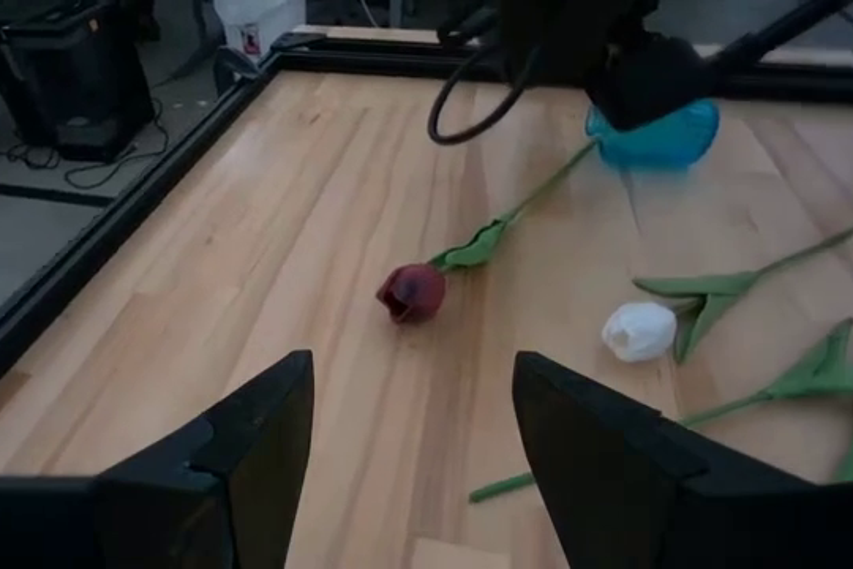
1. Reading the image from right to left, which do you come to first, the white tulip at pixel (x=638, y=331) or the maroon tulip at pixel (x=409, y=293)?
the white tulip
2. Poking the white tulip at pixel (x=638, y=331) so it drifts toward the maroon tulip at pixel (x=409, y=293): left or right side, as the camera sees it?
right
